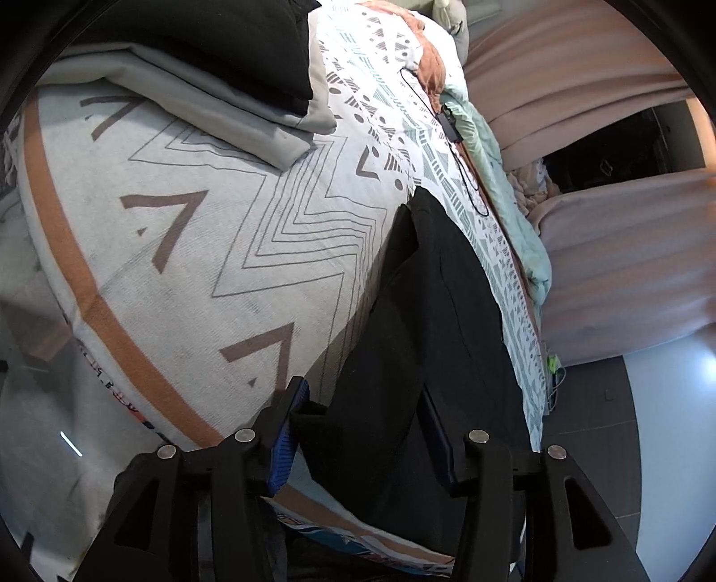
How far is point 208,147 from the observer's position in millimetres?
113

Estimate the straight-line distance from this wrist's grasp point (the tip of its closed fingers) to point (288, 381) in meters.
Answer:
0.035

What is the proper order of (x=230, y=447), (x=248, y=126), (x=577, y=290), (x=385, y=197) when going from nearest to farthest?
(x=230, y=447) → (x=248, y=126) → (x=385, y=197) → (x=577, y=290)

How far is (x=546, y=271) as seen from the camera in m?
1.101

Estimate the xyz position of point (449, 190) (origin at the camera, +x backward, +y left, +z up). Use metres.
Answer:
(-0.489, -0.178, 0.238)

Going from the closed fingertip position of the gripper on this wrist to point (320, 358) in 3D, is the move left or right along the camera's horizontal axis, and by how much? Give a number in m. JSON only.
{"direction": "left", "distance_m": 0.021}

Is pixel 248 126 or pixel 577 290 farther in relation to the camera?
pixel 577 290

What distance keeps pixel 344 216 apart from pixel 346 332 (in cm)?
8.4

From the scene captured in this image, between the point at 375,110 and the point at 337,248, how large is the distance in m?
0.286

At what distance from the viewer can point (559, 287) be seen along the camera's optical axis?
1.485m

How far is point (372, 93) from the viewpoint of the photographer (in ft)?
1.093

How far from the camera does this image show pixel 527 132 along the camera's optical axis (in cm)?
99.7

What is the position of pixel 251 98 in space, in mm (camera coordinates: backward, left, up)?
(-111, 60, 118)

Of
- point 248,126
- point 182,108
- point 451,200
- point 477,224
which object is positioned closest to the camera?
point 182,108

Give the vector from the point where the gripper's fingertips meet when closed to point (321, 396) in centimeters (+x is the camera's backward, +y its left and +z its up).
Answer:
(-1.2, 2.0, -1.2)

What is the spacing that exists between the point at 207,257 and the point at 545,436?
2.185 m

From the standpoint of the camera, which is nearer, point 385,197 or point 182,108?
point 182,108

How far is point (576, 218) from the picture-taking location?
1148mm

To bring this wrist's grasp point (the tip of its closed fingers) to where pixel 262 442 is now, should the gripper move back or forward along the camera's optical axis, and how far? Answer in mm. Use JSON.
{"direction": "back", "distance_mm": 57}

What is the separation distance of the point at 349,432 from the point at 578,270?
191.4 cm

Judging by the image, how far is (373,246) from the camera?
0.694ft

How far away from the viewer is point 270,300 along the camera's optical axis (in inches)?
5.12

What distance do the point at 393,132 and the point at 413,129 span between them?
0.377 feet

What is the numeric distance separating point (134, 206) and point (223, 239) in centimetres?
4.7

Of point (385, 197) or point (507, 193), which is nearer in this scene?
point (385, 197)

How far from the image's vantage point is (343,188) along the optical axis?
197 mm

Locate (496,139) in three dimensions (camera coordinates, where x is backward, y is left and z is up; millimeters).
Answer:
(-1119, -726, 905)
